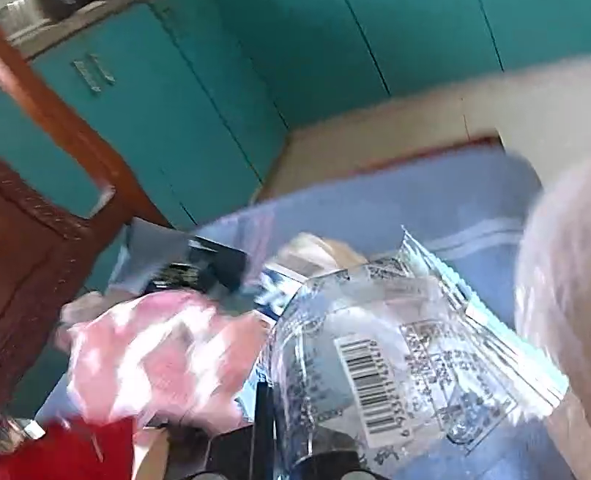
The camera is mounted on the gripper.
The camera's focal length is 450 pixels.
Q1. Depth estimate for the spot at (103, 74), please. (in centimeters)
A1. 95 cm.

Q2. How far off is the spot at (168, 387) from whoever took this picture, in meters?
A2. 0.19 m.

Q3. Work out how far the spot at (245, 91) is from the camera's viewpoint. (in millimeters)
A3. 1524 mm.

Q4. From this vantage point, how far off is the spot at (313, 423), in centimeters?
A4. 10 cm.

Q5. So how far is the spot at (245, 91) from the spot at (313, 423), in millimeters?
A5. 1544 mm.

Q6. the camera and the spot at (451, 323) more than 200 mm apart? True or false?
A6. False.

